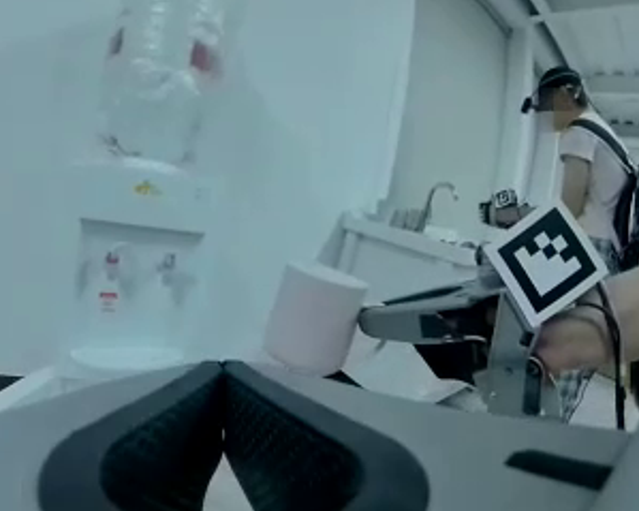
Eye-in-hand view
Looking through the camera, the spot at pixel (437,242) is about forty-three inches away.
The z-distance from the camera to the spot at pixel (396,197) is sixty-seven inches.
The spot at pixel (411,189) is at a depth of seventy inches.
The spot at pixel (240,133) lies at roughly thirty-eight inches from the camera.
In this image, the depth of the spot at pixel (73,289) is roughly nineteen inches.
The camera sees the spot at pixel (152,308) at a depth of twenty-four inches.
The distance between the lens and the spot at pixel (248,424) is four inches.
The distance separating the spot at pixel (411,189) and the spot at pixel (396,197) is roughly six inches.
